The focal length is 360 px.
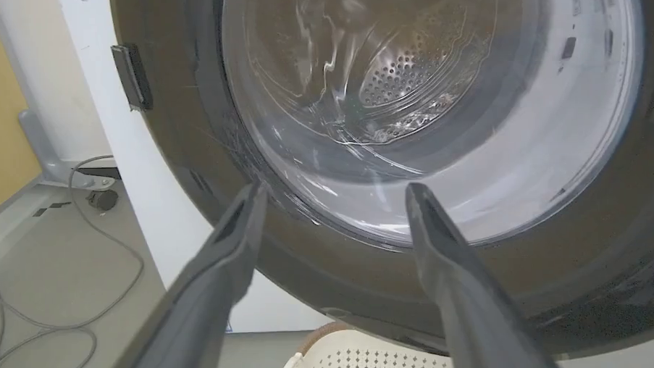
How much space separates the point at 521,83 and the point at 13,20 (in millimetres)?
1065

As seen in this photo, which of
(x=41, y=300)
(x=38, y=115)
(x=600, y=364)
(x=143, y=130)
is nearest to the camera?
(x=143, y=130)

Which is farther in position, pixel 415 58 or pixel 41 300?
pixel 41 300

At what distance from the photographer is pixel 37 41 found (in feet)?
2.709

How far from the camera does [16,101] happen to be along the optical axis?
34.00 inches

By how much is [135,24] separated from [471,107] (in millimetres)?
357

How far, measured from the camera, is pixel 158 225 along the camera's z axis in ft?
1.539

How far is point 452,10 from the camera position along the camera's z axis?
0.360 metres

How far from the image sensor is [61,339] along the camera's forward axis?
0.644 m

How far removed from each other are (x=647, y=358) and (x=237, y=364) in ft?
2.247

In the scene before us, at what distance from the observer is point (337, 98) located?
1.360 feet

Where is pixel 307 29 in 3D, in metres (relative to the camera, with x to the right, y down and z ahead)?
(-0.022, -0.163, 0.368)

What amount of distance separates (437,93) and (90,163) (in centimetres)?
100.7

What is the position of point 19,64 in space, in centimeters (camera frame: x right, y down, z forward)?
(-75.8, -29.3, 85.6)

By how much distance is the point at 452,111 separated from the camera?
1.369 feet

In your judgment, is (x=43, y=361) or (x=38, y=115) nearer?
(x=43, y=361)

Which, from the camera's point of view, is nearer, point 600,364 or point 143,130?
point 143,130

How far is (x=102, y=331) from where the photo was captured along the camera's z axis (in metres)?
0.656

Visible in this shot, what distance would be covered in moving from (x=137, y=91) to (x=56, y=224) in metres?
0.809

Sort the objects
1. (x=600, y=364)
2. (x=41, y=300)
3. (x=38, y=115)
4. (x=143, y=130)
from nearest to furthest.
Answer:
(x=143, y=130)
(x=600, y=364)
(x=41, y=300)
(x=38, y=115)

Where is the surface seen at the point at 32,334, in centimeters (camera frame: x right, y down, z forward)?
(-54.4, 27.9, 65.6)

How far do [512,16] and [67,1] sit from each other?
0.432 metres

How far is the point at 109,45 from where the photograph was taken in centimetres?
34.1
